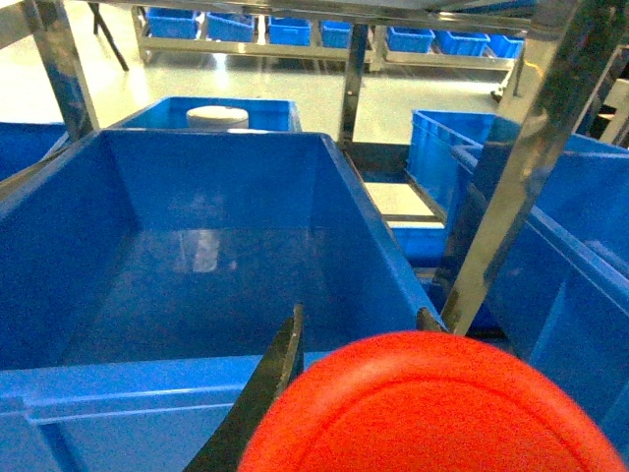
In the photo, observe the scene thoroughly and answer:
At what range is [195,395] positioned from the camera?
205 mm

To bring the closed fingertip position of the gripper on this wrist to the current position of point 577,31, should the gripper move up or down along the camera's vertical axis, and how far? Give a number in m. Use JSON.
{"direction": "up", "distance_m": 0.148}

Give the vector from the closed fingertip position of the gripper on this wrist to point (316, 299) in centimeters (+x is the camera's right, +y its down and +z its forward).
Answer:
(-2.0, 5.0, 44.5)

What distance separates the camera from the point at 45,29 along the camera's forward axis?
2.547 feet

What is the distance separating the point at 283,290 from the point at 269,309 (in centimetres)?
4.0

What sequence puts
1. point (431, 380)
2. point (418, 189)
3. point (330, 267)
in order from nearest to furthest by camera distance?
point (431, 380) → point (330, 267) → point (418, 189)

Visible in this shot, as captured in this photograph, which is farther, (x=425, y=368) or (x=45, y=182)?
(x=45, y=182)

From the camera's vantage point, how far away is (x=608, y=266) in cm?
34.7

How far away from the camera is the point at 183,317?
0.507m

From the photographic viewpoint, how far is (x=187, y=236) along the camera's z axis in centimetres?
65.0

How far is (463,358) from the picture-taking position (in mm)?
98

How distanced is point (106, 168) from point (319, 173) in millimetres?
312

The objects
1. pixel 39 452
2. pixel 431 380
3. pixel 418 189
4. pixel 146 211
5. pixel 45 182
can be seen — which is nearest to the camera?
pixel 431 380

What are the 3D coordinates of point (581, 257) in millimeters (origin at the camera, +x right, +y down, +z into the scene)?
(235, 10, 362)

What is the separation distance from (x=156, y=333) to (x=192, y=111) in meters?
0.607

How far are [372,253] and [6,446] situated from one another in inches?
11.13

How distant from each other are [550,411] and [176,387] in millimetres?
187

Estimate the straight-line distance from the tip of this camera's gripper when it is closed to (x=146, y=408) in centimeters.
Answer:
15.7

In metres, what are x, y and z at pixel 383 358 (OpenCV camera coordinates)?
(0.010, 0.019, 0.068)

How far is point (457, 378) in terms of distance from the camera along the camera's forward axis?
0.074 meters

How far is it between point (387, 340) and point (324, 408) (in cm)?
1.8

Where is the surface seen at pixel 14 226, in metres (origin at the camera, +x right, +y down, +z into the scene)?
(-0.284, -0.018, 0.359)

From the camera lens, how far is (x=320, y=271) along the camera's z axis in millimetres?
591

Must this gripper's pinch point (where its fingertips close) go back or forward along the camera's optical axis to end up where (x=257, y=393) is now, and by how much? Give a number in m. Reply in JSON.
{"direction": "back", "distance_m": 0.029}

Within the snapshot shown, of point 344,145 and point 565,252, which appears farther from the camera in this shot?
point 344,145

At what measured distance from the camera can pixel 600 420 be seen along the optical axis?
34.3cm

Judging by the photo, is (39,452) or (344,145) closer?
(39,452)
